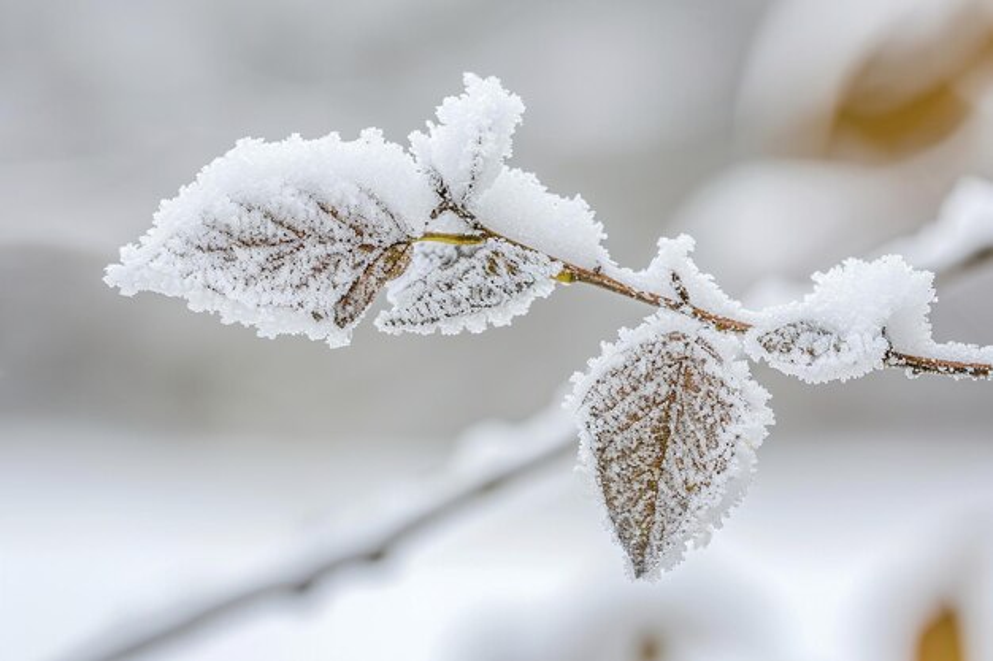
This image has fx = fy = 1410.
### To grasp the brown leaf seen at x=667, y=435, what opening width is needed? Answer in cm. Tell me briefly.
The span of the brown leaf seen at x=667, y=435 from edge to edge is 2.6 cm.

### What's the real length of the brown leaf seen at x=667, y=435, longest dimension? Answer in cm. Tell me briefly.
Taking its longest dimension, the brown leaf seen at x=667, y=435 measures about 3.6 cm.

